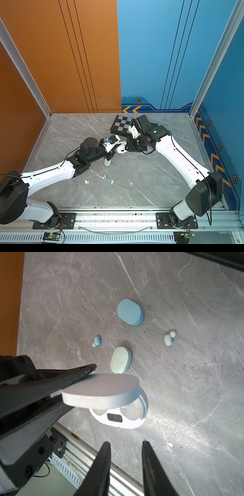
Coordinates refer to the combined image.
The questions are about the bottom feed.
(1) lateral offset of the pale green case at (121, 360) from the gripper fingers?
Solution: Left 0.8 cm.
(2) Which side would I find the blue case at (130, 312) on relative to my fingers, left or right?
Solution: Right.
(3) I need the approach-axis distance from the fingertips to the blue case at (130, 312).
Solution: Roughly 24.4 cm.
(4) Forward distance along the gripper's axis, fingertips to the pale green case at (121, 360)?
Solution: Roughly 21.6 cm.
